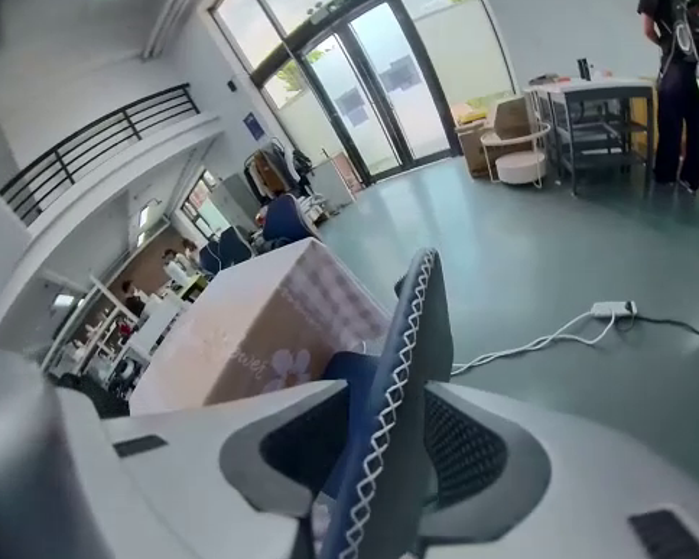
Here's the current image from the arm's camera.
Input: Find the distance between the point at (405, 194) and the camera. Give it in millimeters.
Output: 2586 millimeters
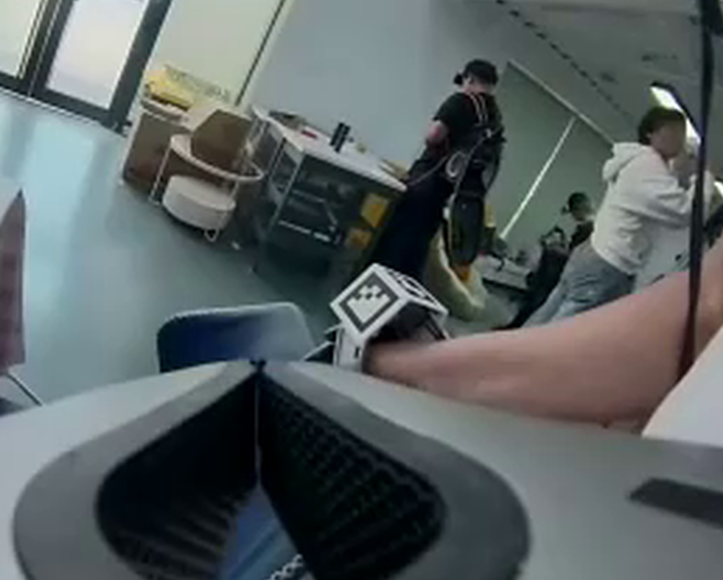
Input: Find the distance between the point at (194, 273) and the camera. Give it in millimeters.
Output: 2064 millimeters
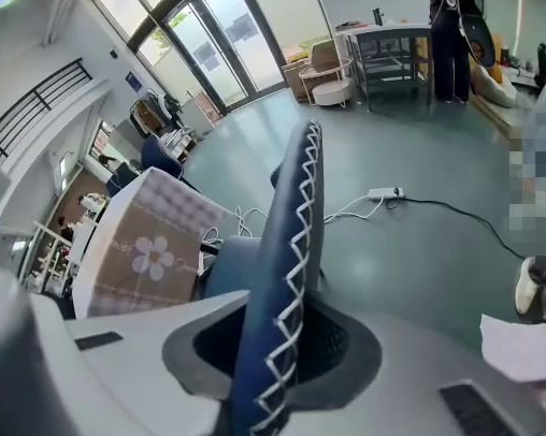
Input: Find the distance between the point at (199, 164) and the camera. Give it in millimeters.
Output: 2340 millimeters
